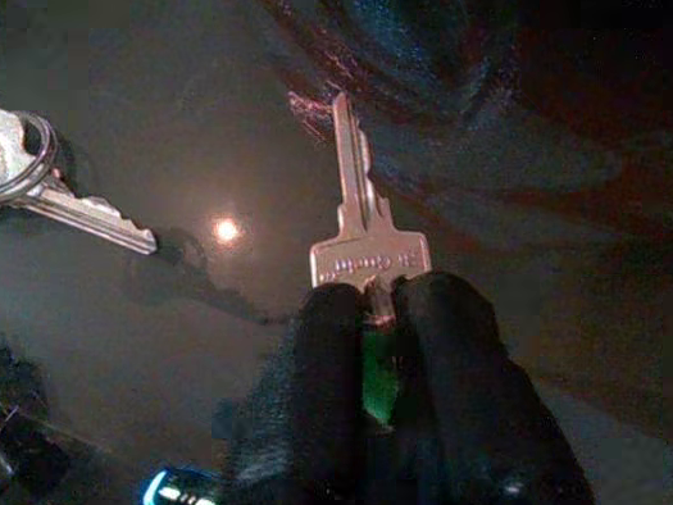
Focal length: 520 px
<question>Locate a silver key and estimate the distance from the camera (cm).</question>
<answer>(x=360, y=223), 11.4 cm</answer>
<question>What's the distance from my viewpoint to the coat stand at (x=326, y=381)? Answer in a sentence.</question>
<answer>I can't tell, because I don't see any coat stand.</answer>
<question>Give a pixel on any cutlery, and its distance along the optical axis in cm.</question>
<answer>I'd need a view that shows the cutlery, and this one doesn't.</answer>
